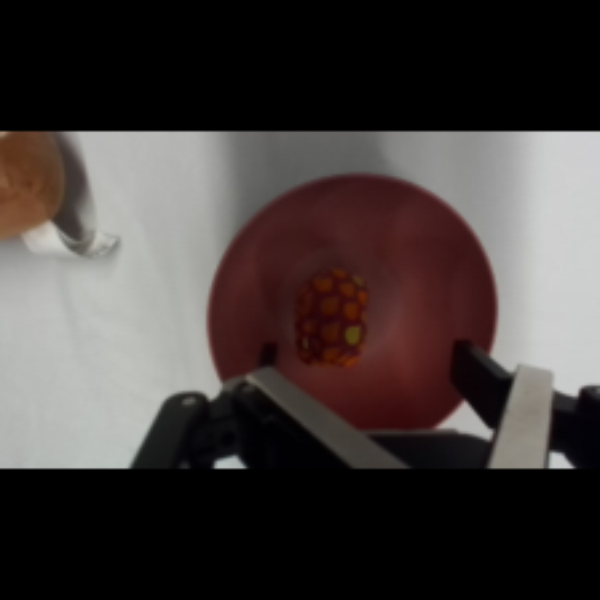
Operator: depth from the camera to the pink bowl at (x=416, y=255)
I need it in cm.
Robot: 22.3
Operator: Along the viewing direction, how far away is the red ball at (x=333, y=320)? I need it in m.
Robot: 0.194
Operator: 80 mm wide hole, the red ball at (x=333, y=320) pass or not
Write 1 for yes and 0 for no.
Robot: 1
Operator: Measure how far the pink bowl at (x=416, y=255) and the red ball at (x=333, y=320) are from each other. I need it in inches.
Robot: 3.1
